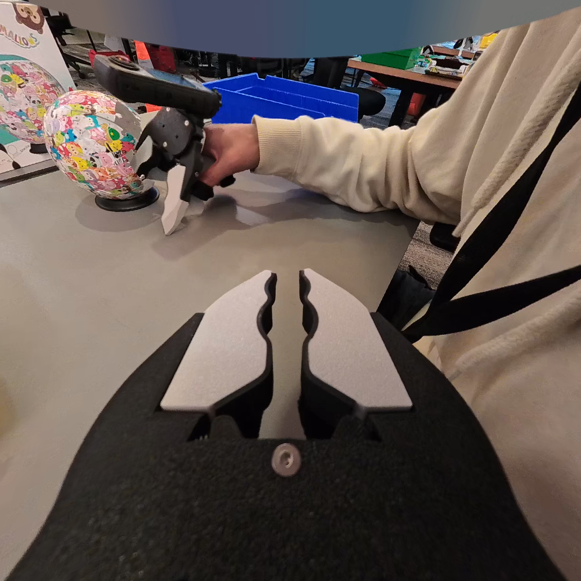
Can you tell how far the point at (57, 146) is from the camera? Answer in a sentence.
It's 28.8 cm away.
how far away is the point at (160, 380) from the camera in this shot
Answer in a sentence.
It's roughly 6.9 cm from the lens.
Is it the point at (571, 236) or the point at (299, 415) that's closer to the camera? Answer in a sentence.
It looks like the point at (571, 236) is nearer.
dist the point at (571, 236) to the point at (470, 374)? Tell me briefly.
approx 11.2 cm
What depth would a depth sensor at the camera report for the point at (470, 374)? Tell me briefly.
Estimated at 19.1 cm.
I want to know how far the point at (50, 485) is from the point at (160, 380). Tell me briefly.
Close to 18.7 cm.
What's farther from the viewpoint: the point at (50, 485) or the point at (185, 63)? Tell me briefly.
Probably the point at (185, 63).
